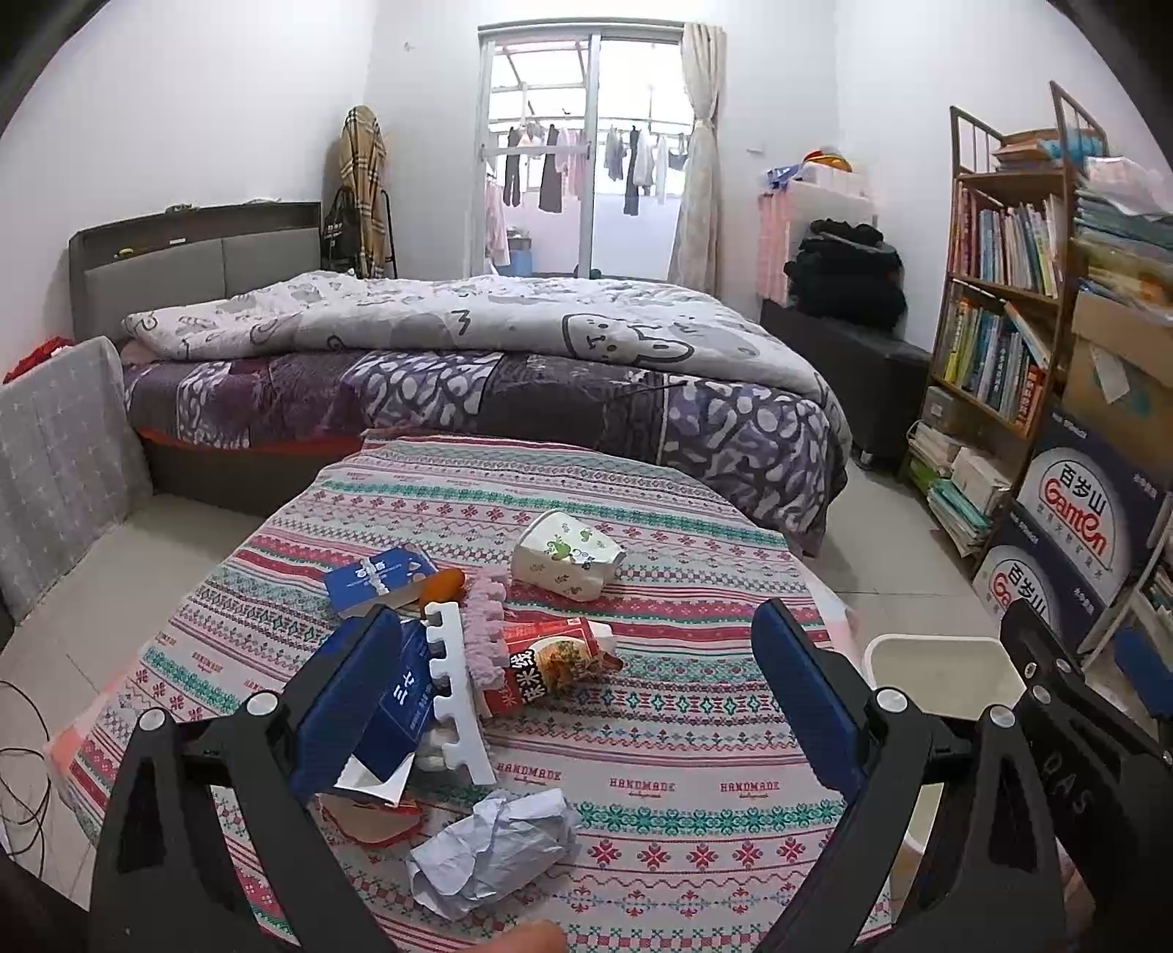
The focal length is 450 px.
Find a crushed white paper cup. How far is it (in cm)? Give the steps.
Position in the image: (565, 556)
Edges: (519, 537), (611, 579)
Apparent size = √((611 - 519)² + (579 - 537)²) = 101 px
Actual size ≈ 8.6 cm
Distance = focal length × actual size / apparent size = 450 × 8.6 / 101 = 38.3 cm
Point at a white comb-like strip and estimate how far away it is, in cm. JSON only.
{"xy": [455, 697], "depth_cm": 24.0}
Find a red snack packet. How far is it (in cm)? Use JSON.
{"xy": [550, 664], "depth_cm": 27.1}
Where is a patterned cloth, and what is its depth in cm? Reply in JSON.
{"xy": [660, 734], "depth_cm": 26.8}
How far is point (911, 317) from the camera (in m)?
1.392
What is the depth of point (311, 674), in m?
0.074
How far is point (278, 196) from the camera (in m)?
1.567
